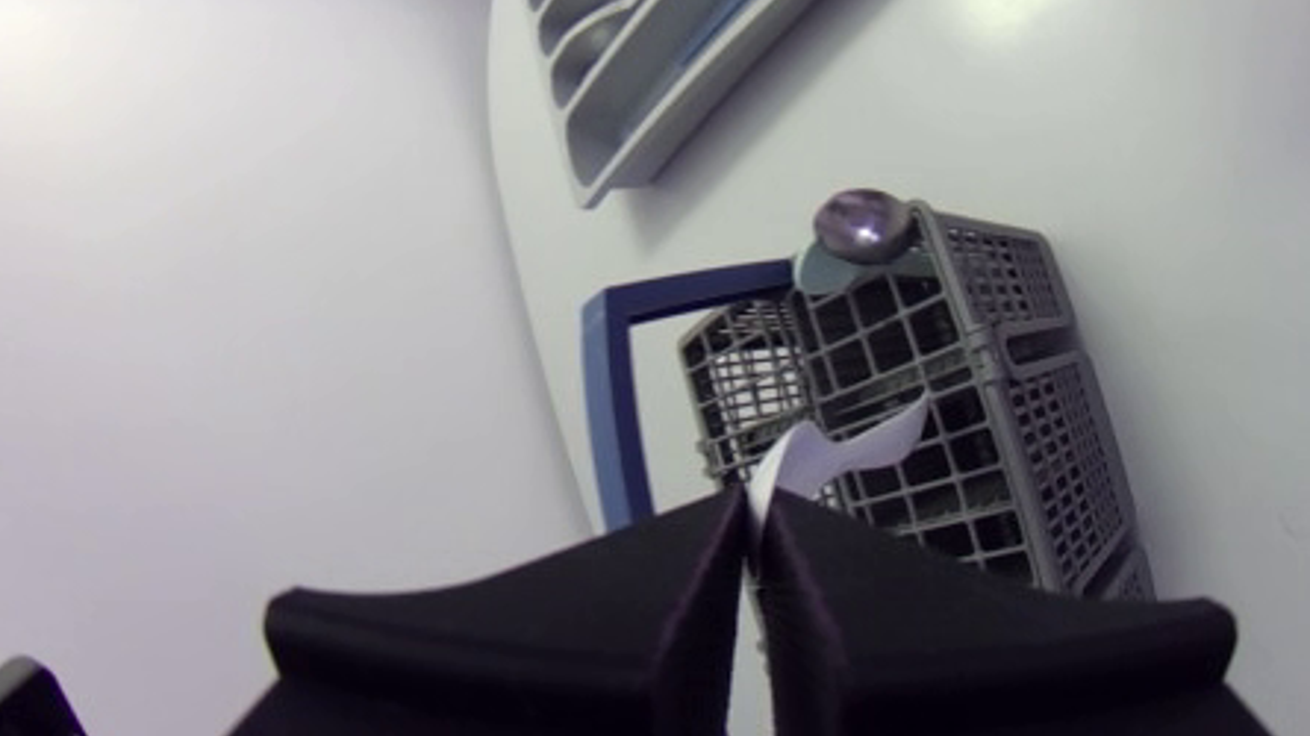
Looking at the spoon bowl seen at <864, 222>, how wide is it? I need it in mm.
About 34 mm.
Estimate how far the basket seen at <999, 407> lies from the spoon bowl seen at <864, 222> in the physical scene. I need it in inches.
I get 3.0 in.
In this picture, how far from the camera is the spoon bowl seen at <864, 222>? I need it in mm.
Roughly 218 mm from the viewpoint.
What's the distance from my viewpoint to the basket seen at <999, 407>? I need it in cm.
Depth: 20.1 cm.
